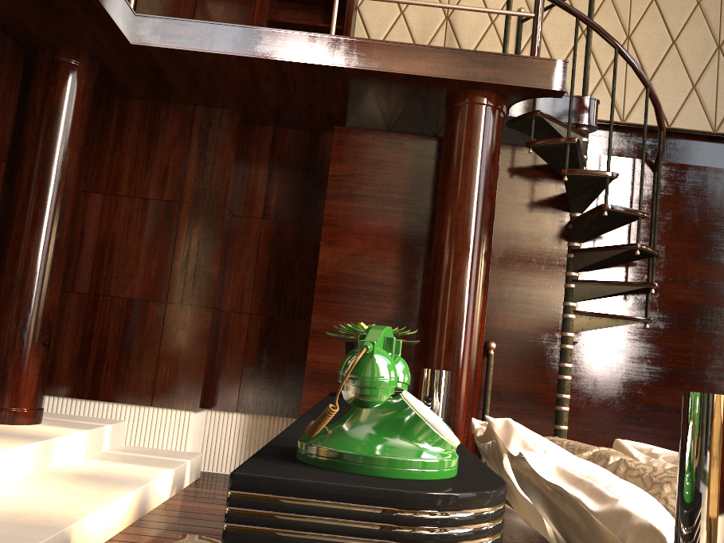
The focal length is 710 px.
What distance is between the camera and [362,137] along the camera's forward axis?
3.99m

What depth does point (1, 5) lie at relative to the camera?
3.30 m

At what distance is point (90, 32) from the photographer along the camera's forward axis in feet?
11.4

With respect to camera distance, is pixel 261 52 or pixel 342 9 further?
pixel 342 9

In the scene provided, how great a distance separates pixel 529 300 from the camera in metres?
3.87

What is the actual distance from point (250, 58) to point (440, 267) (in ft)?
4.65

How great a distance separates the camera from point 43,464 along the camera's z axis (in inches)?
122

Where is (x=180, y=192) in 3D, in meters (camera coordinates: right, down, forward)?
(-1.09, -0.48, 4.28)

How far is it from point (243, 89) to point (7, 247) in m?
1.49

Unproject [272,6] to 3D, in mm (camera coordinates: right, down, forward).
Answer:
(-572, -1699, 4558)

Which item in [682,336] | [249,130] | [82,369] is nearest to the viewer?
[682,336]

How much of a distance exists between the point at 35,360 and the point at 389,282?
72.6 inches

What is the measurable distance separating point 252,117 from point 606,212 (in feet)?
7.33

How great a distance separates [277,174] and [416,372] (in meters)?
1.61

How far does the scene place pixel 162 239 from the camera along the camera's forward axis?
13.9ft

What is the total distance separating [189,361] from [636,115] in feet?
10.6

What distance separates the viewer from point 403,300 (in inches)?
152

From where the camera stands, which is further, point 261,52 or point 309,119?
point 309,119

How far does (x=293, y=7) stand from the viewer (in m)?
4.72

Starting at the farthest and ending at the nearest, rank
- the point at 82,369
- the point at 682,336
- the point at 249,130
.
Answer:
1. the point at 249,130
2. the point at 82,369
3. the point at 682,336

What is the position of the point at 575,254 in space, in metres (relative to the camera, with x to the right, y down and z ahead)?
(1.17, -0.09, 3.86)

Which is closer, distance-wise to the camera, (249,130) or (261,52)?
(261,52)

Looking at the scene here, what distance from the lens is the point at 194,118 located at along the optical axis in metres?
4.34
